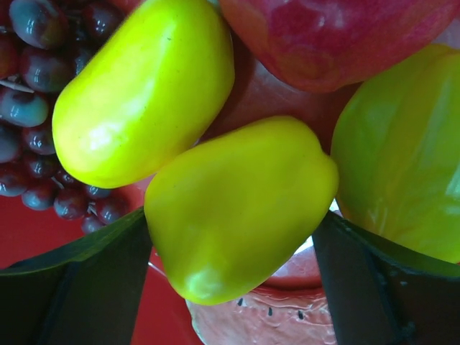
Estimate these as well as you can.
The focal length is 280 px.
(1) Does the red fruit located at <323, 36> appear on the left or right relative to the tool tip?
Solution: Right.
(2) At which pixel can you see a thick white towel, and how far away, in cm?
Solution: No thick white towel visible.
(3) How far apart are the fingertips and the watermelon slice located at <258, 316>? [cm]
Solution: 9.1 centimetres.
